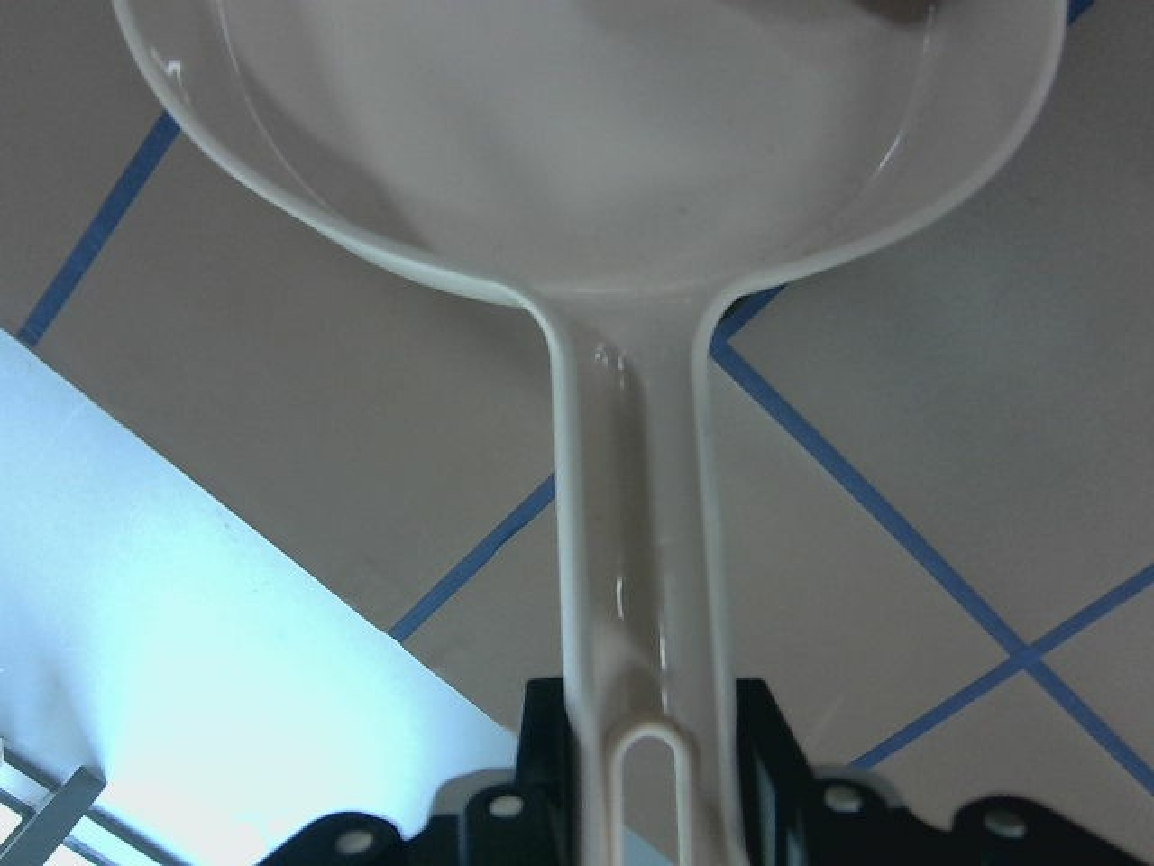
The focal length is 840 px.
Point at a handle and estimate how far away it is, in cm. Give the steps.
Pixel: (642, 594)
Endpoints: (561, 589), (719, 579)
Apparent span = sqrt((719 - 561)**2 + (589 - 579)**2) = 158 px
Physical span ~ 2.8 cm
Distance from the camera = focal length * physical span / apparent span = 840 * 2.8 / 158 = 14.9 cm
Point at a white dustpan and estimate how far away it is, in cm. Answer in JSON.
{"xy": [615, 166], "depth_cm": 23.9}
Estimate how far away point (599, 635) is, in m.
0.142
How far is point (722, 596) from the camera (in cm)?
14.4
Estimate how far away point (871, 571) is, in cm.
41.7
